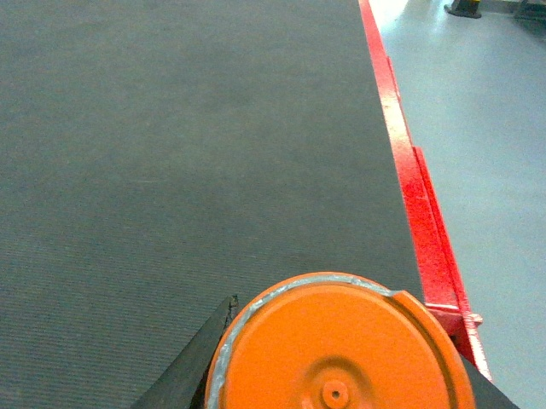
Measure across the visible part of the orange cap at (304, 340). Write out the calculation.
Actual span ≈ 4.5 cm
Edges: (220, 340), (450, 340)
Span in the image = 450 − 220 = 230 px
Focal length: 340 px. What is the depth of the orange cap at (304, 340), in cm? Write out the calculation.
Distance = focal length × actual span ÷ span in the image = 340 × 4.5 ÷ 230 = 6.7 cm
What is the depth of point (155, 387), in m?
0.062
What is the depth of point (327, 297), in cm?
6.6
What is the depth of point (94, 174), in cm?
34.0
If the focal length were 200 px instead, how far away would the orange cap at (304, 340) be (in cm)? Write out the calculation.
Distance = focal length × actual span ÷ span in the image = 200 × 4.5 ÷ 230 = 3.9 cm
